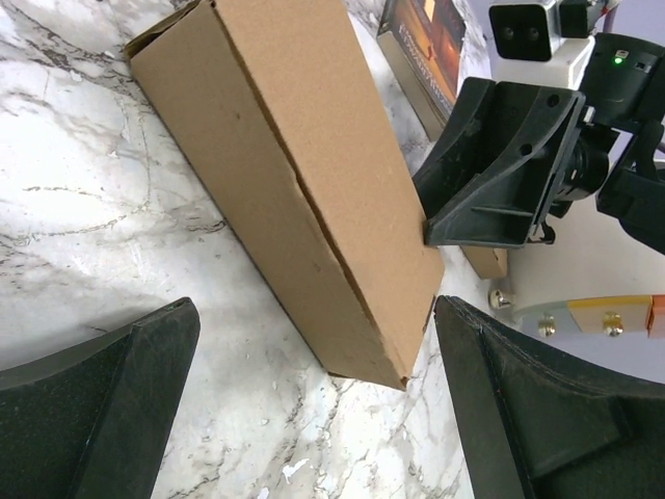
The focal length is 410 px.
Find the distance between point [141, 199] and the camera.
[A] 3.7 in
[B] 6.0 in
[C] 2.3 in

[B]

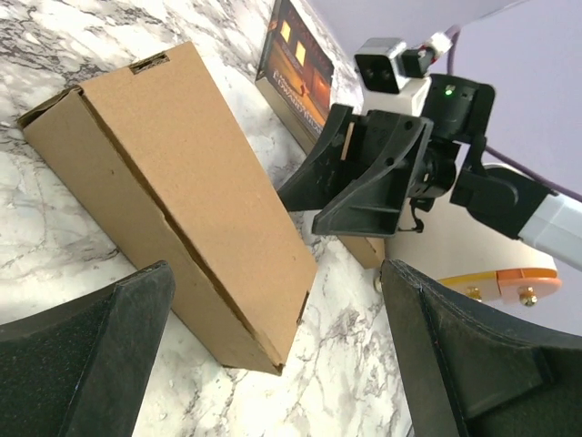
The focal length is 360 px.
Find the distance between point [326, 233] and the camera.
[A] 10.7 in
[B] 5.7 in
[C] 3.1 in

[A]

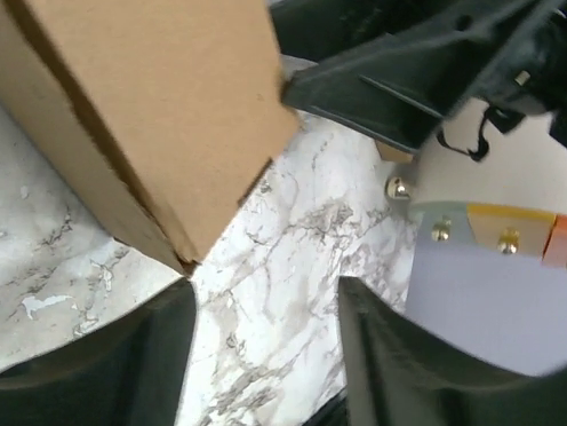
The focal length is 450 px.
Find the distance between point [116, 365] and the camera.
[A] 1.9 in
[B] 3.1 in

[B]

